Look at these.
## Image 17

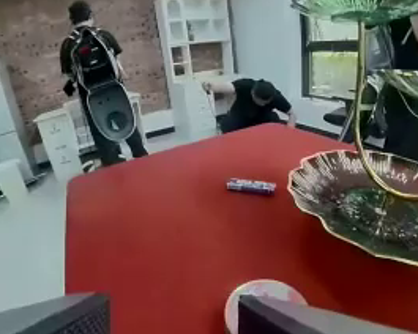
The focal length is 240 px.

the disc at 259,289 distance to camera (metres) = 0.20
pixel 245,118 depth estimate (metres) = 2.30
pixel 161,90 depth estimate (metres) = 3.44
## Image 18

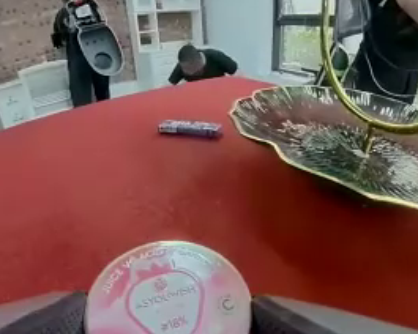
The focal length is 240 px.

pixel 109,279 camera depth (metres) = 0.08
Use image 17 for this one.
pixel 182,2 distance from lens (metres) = 2.86
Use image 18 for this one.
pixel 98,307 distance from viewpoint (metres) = 0.07
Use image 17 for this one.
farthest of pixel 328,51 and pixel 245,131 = pixel 328,51
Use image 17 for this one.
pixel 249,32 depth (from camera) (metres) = 3.39
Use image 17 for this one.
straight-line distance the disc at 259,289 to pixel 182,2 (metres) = 3.55
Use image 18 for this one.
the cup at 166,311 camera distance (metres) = 0.08
